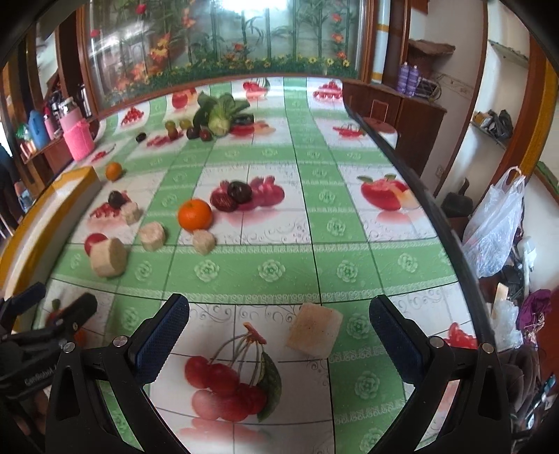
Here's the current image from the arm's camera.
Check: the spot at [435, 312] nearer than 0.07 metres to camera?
no
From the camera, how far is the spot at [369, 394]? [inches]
The camera is 4 inches from the spot at [369, 394].
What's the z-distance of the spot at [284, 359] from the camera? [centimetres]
Depth: 13 centimetres.
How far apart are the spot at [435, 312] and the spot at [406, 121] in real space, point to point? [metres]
It's about 1.36 metres.
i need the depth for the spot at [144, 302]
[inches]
Somewhere near 6 inches.
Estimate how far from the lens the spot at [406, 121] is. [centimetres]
It's roughly 104 centimetres from the lens.
